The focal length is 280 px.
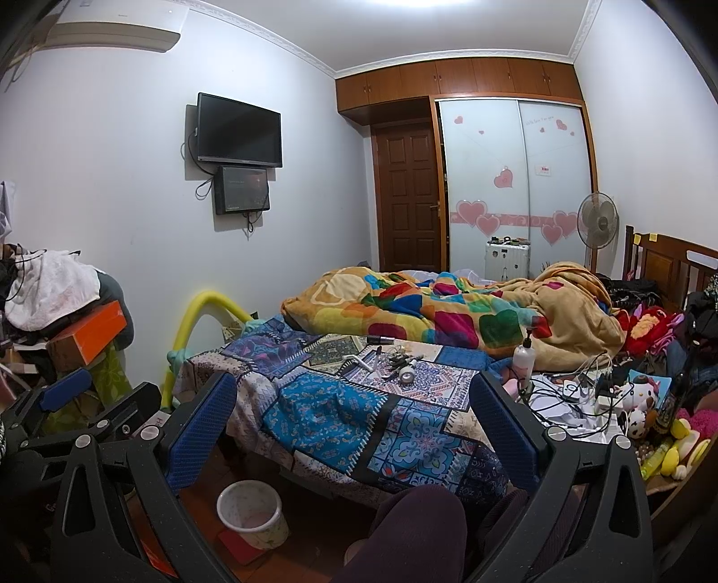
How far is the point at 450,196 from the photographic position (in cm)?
232.6

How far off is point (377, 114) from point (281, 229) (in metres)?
1.84

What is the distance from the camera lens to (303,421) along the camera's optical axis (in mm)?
572

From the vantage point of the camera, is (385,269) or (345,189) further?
(385,269)

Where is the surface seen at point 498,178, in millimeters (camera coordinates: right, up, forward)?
(1237, 1006, 2091)

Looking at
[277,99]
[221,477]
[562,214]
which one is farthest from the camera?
[562,214]

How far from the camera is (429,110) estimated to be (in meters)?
2.45

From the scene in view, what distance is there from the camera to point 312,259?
233.5 cm

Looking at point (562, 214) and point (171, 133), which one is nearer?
point (171, 133)

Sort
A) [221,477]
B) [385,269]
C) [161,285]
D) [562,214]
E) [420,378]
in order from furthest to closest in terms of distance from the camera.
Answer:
[385,269]
[562,214]
[161,285]
[221,477]
[420,378]

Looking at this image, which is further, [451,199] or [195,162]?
[451,199]

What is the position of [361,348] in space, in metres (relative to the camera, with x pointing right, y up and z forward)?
(0.009, -0.175, 0.840)

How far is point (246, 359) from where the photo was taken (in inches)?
27.93

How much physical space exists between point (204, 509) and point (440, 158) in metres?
2.86

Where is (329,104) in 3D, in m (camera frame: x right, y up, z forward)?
(-0.287, 1.903, 2.347)

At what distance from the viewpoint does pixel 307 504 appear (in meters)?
0.70

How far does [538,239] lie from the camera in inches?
81.61

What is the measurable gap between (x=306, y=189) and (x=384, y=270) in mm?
1596

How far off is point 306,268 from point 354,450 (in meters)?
1.89

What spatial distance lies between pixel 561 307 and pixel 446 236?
177.6cm

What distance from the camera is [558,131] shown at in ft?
5.58

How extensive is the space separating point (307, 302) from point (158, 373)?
88.5 centimetres

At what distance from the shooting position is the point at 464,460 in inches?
17.15
